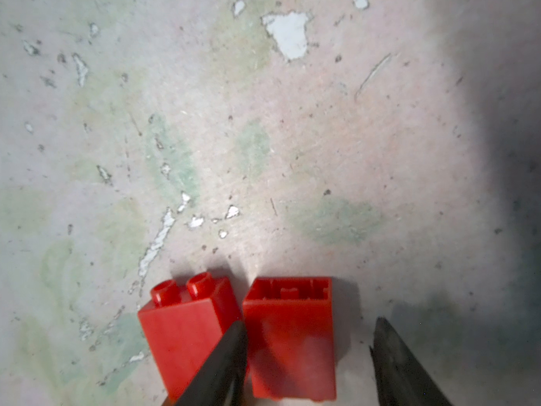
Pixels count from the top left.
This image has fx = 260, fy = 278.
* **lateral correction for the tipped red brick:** left 0.004m
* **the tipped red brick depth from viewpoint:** 0.092m
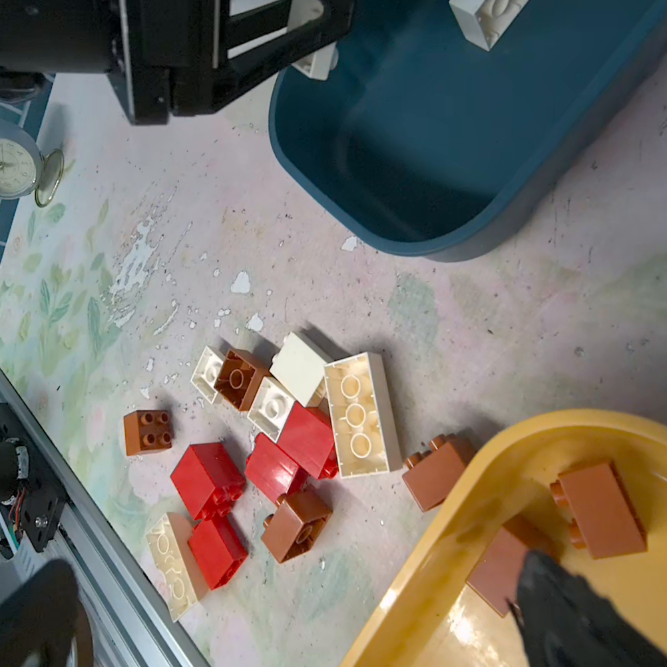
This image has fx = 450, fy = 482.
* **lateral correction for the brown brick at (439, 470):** right 0.075m
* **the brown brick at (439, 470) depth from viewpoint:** 0.219m
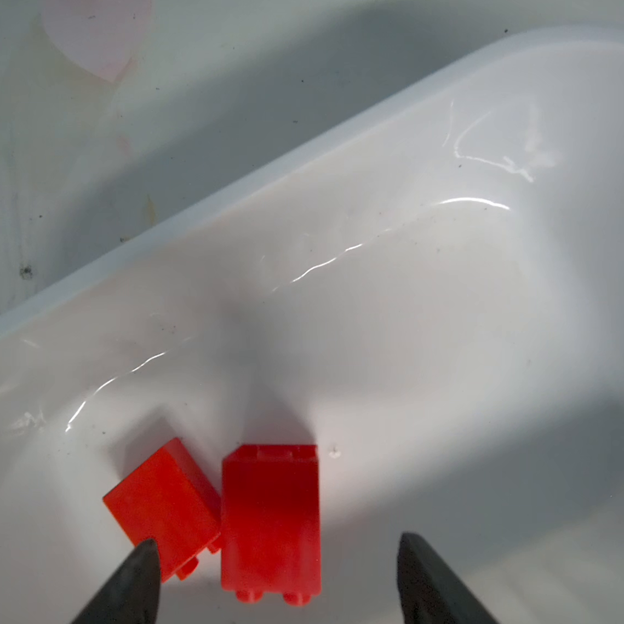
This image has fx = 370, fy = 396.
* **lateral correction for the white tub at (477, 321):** right 0.082m
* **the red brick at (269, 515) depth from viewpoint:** 0.123m
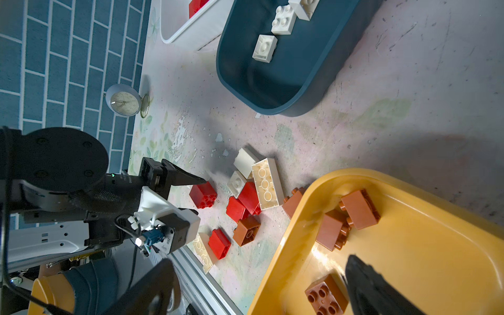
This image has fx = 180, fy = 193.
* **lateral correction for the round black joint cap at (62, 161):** left 0.148m
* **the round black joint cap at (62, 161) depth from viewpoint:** 0.137m
